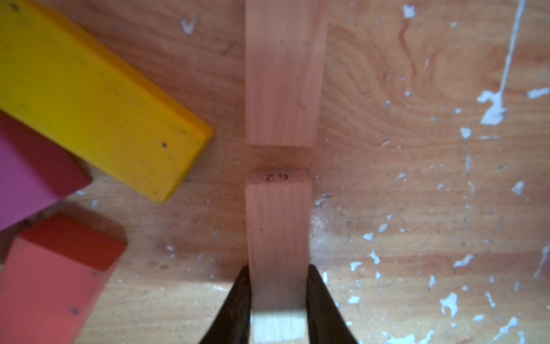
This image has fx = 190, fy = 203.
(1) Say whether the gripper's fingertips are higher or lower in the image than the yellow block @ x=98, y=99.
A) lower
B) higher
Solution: A
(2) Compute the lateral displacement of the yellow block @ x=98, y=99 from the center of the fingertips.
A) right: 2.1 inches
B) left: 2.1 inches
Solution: B
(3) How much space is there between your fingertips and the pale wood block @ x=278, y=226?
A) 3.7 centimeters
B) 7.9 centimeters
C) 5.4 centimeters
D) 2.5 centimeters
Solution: A
